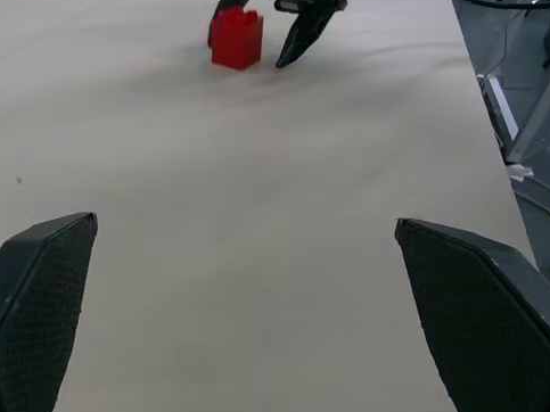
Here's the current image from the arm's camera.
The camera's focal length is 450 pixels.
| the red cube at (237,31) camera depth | 36.2 centimeters |
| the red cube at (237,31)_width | 4.1 centimeters |
